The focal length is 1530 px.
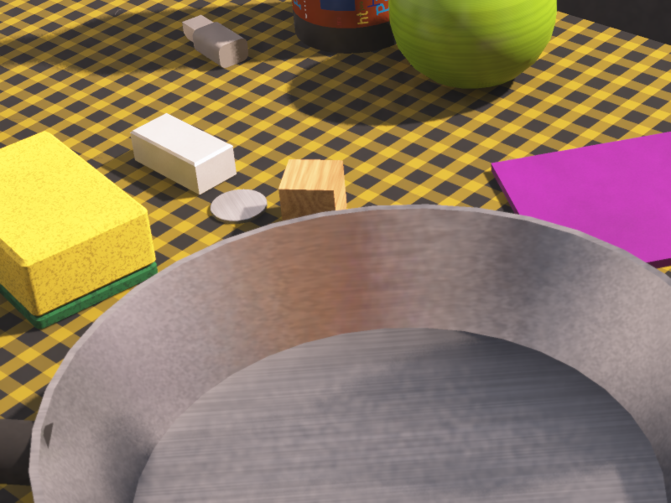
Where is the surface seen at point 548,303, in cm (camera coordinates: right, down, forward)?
(8.2, 2.0, 58.9)

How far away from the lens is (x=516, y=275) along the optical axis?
0.596 meters

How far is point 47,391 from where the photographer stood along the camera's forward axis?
0.530 m

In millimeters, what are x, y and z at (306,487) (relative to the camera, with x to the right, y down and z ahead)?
(-10, 83, 540)

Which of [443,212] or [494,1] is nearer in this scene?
[443,212]

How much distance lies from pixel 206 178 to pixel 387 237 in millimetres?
131

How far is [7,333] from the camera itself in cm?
63.5

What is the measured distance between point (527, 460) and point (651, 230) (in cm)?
15.2

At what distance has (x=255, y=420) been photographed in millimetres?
571

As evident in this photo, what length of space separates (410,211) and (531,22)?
16.8cm

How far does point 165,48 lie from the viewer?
2.738 feet

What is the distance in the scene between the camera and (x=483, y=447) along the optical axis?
0.550m

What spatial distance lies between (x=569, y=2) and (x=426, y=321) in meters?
0.540

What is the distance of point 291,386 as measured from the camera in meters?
0.586

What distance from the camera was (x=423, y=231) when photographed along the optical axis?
606 mm

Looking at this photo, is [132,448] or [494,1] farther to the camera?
[494,1]

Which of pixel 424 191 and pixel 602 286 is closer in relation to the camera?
pixel 602 286

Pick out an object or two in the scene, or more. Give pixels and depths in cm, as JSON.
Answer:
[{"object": "sponge", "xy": [65, 232], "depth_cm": 63.0}, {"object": "block", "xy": [312, 188], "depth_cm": 66.2}]
